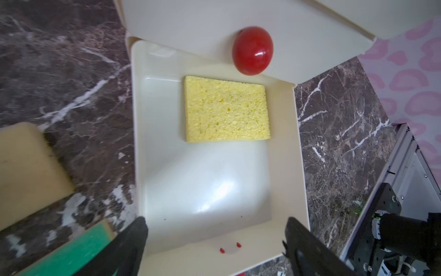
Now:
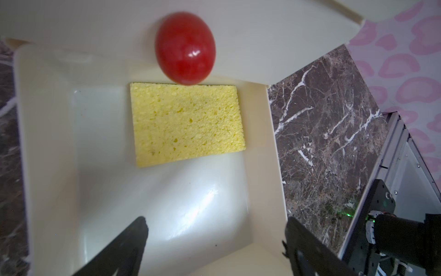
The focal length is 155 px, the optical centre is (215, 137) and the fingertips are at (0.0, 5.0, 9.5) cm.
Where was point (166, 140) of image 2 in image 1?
[210, 122]
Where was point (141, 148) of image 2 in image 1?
[192, 126]
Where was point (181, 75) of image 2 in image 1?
[246, 68]
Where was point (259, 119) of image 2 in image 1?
[285, 113]
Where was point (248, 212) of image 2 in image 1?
[269, 193]
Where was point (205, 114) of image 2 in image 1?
[239, 106]
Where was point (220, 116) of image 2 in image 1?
[251, 108]
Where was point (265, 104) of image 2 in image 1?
[291, 101]
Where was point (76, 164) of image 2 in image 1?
[143, 133]
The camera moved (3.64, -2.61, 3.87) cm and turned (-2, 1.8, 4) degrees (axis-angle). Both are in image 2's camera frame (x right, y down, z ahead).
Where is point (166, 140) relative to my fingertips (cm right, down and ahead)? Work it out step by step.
In image 1: (210, 122)
Lens distortion: small
With the camera's turn undone = (210, 122) rotated by (2, -1.8, -4) degrees = (204, 117)
Disparity in x = 204 − 166 = 38 px
Pixels from centre = 204 − 215 = -11 px
Depth = (focal length × move right − pixels from centre × move ahead) / disparity = (155 × 3.64 − (-11) × 3.87) / 38 = (564.2 − (-42.57)) / 38 = 606.77 / 38 = 16.0 cm
Right of the camera = (x − centre x) × depth / focal length = (166 − 215) × 16.0 / 155 = -5.1 cm
Down from the camera = (y − centre y) × depth / focal length = (140 − 137) × 16.0 / 155 = 0.3 cm
From the fingertips = (right, down, depth) − fingertips = (-5.1, 0.3, 16.0) − (0.0, 5.0, 9.5) = (-5.1, -4.7, 6.5) cm
Would the fingertips close on that exact spot? no
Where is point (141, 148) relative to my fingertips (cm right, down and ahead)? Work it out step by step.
In image 1: (192, 126)
Lens distortion: small
With the camera's turn undone = (192, 126) rotated by (2, -1.8, -4) degrees = (186, 122)
Disparity in x = 186 − 141 = 45 px
Pixels from centre = 186 − 215 = -29 px
Depth = (focal length × move right − pixels from centre × move ahead) / disparity = (155 × 3.64 − (-29) × 3.87) / 45 = (564.2 − (-112.23)) / 45 = 676.43 / 45 = 15.0 cm
Right of the camera ≈ -7.2 cm
Down from the camera ≈ 0.9 cm
From the fingertips = (right, down, depth) − fingertips = (-7.2, 0.9, 15.0) − (0.0, 5.0, 9.5) = (-7.2, -4.1, 5.5) cm
Would the fingertips close on that exact spot? no
